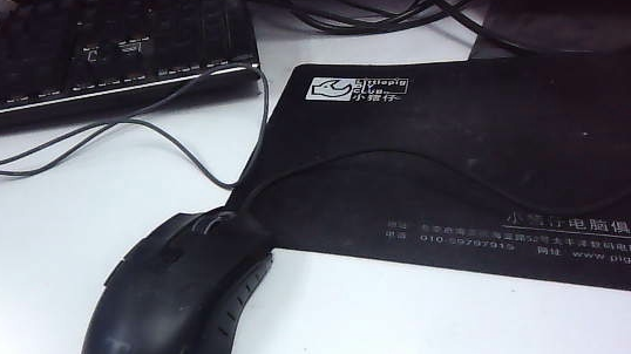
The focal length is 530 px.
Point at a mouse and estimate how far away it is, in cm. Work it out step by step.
Position in the image: (160, 333)
Endpoints: (104, 289), (233, 341)
Size in the image = √((233 − 104)² + (341 − 289)²) = 139 px
Actual size ≈ 6.2 cm
Depth = focal length × actual size / size in the image = 530 × 6.2 / 139 = 23.6 cm
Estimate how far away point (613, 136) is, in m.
0.325
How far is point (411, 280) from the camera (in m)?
0.263
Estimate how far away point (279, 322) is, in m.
0.253
